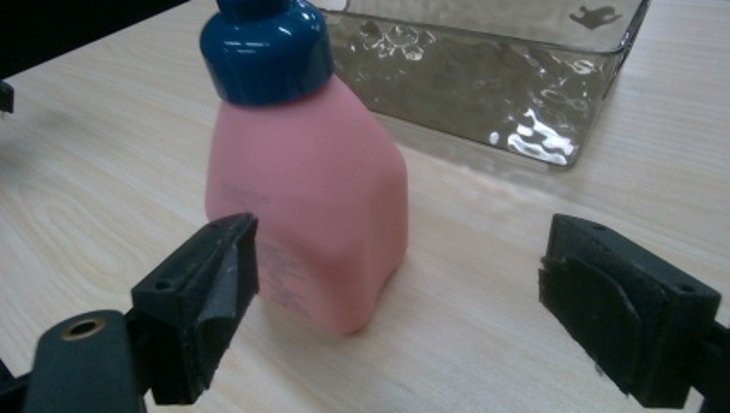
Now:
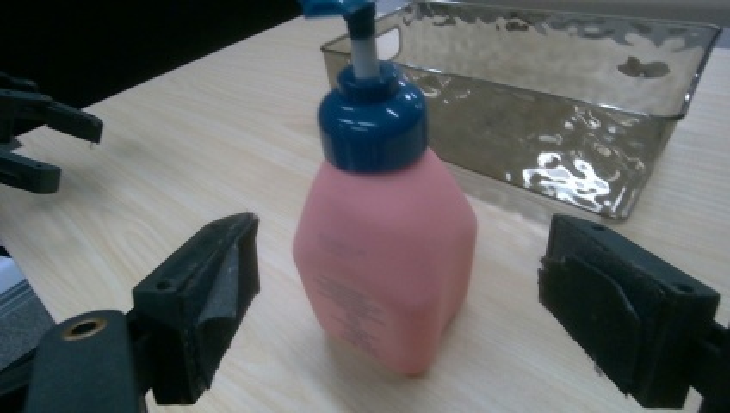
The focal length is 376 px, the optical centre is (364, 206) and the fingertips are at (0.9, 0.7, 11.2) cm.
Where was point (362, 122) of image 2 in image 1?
[249, 43]
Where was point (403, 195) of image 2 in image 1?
[307, 130]
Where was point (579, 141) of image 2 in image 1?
[525, 87]
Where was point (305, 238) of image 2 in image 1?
[211, 189]
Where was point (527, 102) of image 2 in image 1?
[470, 47]
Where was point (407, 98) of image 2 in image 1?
[304, 17]
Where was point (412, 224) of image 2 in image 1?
[319, 163]
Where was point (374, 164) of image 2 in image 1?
[268, 94]
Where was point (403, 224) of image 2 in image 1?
[309, 163]
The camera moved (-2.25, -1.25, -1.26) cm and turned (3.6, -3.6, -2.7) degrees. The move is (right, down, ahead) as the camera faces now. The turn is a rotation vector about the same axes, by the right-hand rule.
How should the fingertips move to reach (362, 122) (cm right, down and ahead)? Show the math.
Same point in image 1: (249, 43)
Lens distortion: small
Corrected for the turn = (249, 43) rotated by (-3.6, 3.6, 2.7) degrees = (284, 68)
Disparity in x = 284 - 362 = -78 px
Pixels from centre = 284 - 364 = -80 px
Depth = (focal length * move right - pixels from centre * move ahead) / disparity = (376 * (-2.25) - (-80) * (-1.26)) / (-78) = (-846 - 100.8) / (-78) = -946.8 / (-78) = 12.1 cm
Right of the camera = (x - centre x) * depth / focal length = (362 - 364) * 12.1 / 376 = -0.1 cm
Down from the camera = (y - centre y) * depth / focal length = (122 - 206) * 12.1 / 376 = -2.7 cm
From the fingertips = (right, down, depth) - fingertips = (-0.1, -2.7, 12.1) - (0.9, 0.7, 11.2) = (-1.0, -3.4, 0.9) cm
Between the fingers? no
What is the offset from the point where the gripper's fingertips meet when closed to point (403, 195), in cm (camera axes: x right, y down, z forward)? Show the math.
Same point in image 1: (307, 130)
Lens distortion: small
Corrected for the turn = (307, 130) rotated by (-3.6, 3.6, 2.7) degrees = (334, 153)
Disparity in x = 334 - 403 = -69 px
Pixels from centre = 334 - 364 = -30 px
Depth = (focal length * move right - pixels from centre * move ahead) / disparity = (376 * (-2.25) - (-30) * (-1.26)) / (-69) = (-846 - 37.8) / (-69) = -883.8 / (-69) = 12.8 cm
Right of the camera = (x - centre x) * depth / focal length = (403 - 364) * 12.8 / 376 = 1.3 cm
Down from the camera = (y - centre y) * depth / focal length = (195 - 206) * 12.8 / 376 = -0.4 cm
From the fingertips = (right, down, depth) - fingertips = (1.3, -0.4, 12.8) - (0.9, 0.7, 11.2) = (0.4, -1.1, 1.6) cm
Between the fingers? no
